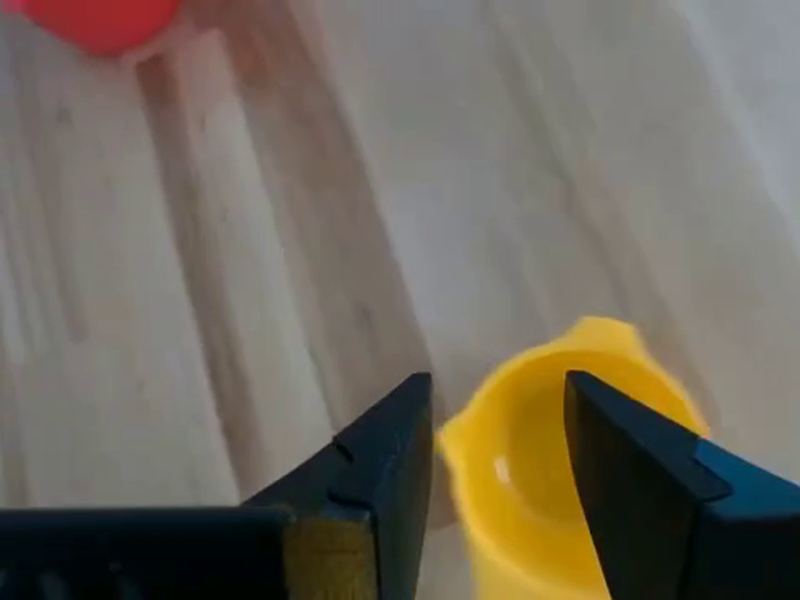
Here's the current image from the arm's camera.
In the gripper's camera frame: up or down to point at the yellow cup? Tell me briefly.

Down, in its own frame.

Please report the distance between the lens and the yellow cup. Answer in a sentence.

It's about 19.1 cm away.

